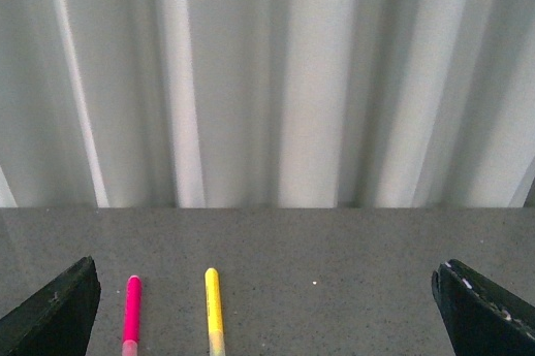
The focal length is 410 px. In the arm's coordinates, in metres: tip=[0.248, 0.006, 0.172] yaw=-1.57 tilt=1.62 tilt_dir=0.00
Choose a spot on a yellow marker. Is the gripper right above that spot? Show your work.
Yellow marker: at (213, 300)
Spot straight below the gripper: below the image
Error right in the image ≈ -0.032 m
Error up in the image ≈ 0.270 m
Image right, in the arm's axes = (cos(yaw), sin(yaw)) = (cos(-1.57), sin(-1.57)) = (0.001, -1.000)
Image up, in the arm's axes = (-sin(yaw), cos(yaw)) = (1.000, 0.001)
Move = error right × image right + error up × image up = -0.032 × (0.001, -1.000) + 0.270 × (1.000, 0.001) = (0.270, 0.032) m
Goal = tip + move = (0.248, 0.006) + (0.270, 0.032) = (0.518, 0.038) m
Length of the move = √(0.270² + 0.032²) = 0.272 m
Lined up (within 0.02 m)? 0.272 ≥ 0.02, so no
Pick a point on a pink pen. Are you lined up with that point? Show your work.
Pink pen: at (133, 297)
Spot straight below the gripper: below the image
Error right in the image ≈ -0.122 m
Error up in the image ≈ 0.275 m
Image right, in the arm's axes = (cos(yaw), sin(yaw)) = (cos(-1.57), sin(-1.57)) = (0.001, -1.000)
Image up, in the arm's axes = (-sin(yaw), cos(yaw)) = (1.000, 0.001)
Move = error right × image right + error up × image up = -0.122 × (0.001, -1.000) + 0.275 × (1.000, 0.001) = (0.275, 0.122) m
Goal = tip + move = (0.248, 0.006) + (0.275, 0.122) = (0.523, 0.128) m
Length of the move = √(0.275² + 0.122²) = 0.301 m
Lined up (within 0.02 m)? 0.301 ≥ 0.02, so no
